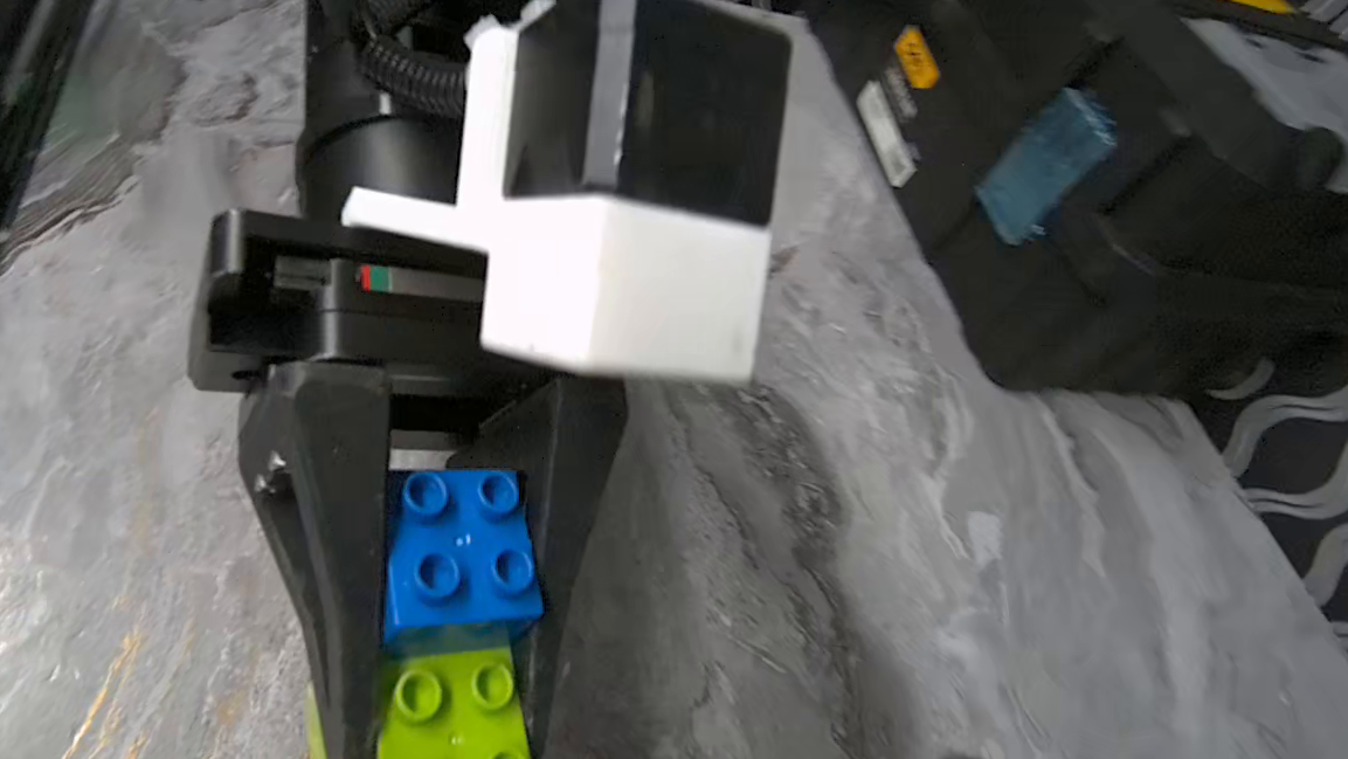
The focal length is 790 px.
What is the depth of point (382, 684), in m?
0.16
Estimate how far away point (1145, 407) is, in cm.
52.2
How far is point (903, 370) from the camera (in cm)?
47.3
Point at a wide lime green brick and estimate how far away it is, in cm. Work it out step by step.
Location: (449, 747)
Opposite edges: (378, 758), (525, 736)
Span in the image = √((525 − 378)² + (758 − 736)²) = 149 px
Real span ≈ 2.9 cm
Distance = focal length × real span / span in the image = 790 × 2.9 / 149 = 15.4 cm
